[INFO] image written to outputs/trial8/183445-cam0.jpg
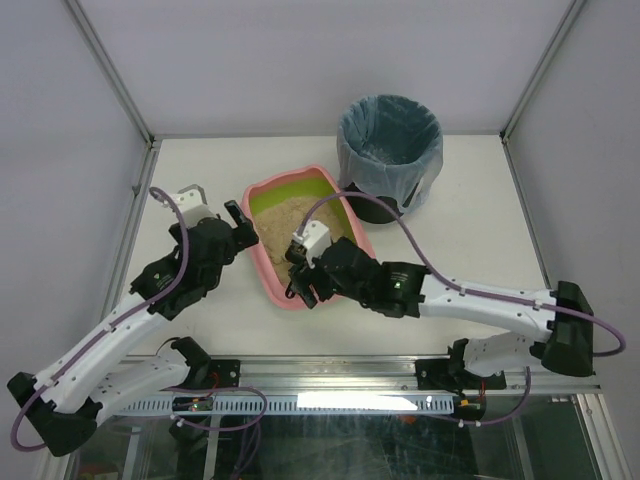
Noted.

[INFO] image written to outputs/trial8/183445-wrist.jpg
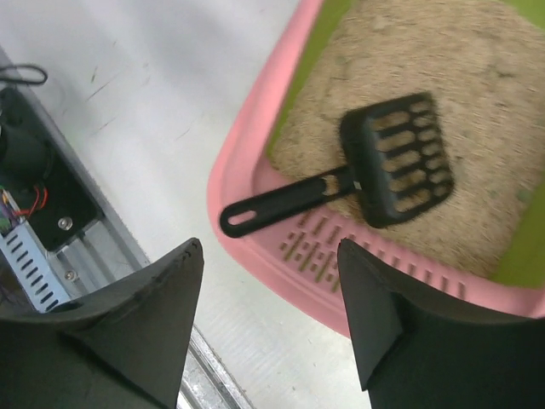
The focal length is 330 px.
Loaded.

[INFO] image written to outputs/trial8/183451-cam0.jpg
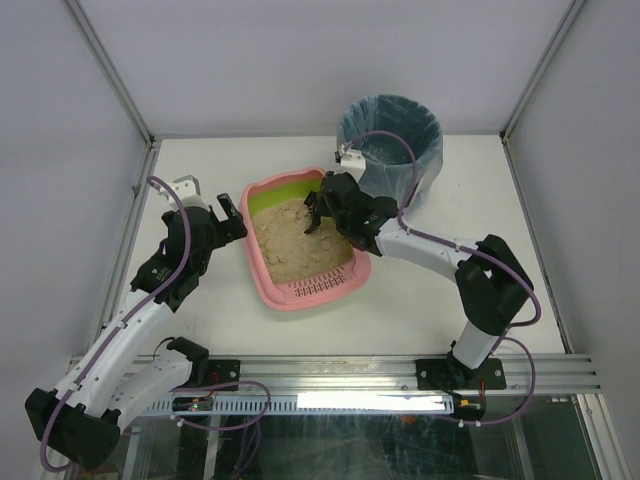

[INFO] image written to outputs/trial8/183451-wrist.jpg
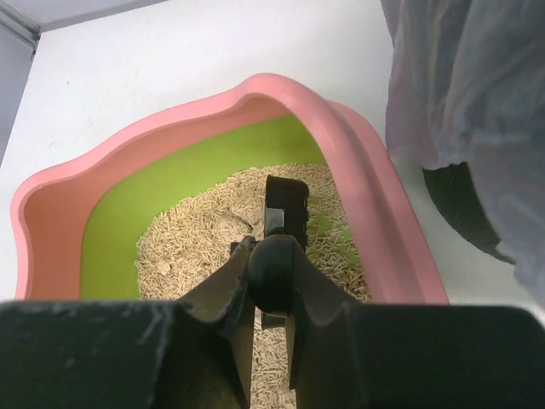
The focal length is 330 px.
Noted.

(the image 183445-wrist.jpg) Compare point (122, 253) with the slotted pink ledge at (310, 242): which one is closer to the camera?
slotted pink ledge at (310, 242)

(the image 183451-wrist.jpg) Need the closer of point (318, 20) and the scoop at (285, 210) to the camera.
scoop at (285, 210)

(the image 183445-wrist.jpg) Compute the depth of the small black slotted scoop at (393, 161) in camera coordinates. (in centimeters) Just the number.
24.7

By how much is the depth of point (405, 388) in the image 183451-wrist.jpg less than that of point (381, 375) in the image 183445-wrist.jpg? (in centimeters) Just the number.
6.2

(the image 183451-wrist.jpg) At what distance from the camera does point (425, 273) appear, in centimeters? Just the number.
18.7

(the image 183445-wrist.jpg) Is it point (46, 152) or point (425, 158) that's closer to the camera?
point (425, 158)

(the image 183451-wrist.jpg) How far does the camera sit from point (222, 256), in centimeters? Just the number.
29.6

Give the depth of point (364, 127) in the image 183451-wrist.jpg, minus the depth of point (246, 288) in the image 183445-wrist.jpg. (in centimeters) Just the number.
-10.3

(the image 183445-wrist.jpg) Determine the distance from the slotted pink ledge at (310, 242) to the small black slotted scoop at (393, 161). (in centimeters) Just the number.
8.7

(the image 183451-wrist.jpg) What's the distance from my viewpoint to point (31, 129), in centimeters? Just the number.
49.7

